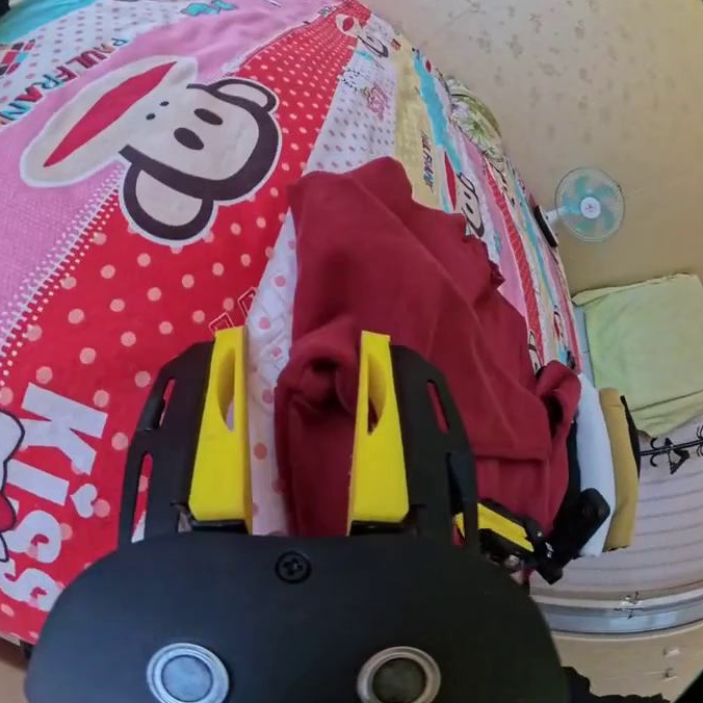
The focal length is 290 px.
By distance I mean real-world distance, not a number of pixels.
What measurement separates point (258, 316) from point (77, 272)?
0.331 ft

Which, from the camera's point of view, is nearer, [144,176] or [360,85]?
[144,176]

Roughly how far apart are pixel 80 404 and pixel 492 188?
96.5cm

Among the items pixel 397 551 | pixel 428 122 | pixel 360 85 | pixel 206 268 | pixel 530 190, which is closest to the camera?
pixel 397 551

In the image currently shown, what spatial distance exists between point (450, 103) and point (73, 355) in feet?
4.001

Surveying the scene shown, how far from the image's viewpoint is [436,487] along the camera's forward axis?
0.235 ft

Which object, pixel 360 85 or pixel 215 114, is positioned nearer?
pixel 215 114

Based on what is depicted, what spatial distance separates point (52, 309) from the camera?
86 millimetres

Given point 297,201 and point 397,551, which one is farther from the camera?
point 297,201

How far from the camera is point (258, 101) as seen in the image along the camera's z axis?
198mm

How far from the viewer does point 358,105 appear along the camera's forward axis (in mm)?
303

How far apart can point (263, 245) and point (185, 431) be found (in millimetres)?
135

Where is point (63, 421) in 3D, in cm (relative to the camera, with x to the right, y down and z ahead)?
(-11.7, 3.2, 8.2)

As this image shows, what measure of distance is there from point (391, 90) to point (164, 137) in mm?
468

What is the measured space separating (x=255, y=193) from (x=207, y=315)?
0.098 meters

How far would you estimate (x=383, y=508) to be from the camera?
0.217 ft

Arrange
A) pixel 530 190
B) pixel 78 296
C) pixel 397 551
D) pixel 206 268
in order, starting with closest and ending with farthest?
1. pixel 397 551
2. pixel 78 296
3. pixel 206 268
4. pixel 530 190

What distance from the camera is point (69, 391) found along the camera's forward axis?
8.6 centimetres

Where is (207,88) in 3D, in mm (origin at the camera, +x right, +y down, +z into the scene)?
(-114, -225, 167)

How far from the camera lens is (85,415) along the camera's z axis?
0.090 metres

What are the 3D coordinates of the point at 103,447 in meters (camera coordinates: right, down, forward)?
(-0.103, 0.043, 0.092)

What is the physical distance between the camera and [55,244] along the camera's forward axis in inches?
3.52

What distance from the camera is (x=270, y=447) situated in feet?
0.496
